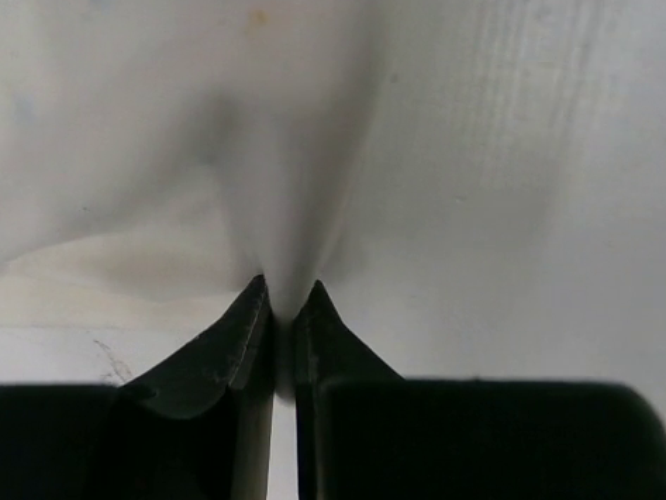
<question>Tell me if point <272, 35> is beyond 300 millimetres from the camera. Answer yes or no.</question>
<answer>No.</answer>
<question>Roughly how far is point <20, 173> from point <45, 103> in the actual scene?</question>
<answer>24 millimetres.</answer>
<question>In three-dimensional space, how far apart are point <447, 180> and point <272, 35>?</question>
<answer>60 millimetres.</answer>
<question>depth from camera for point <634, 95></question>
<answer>136 millimetres.</answer>
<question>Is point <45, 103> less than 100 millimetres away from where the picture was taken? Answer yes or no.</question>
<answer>No.</answer>
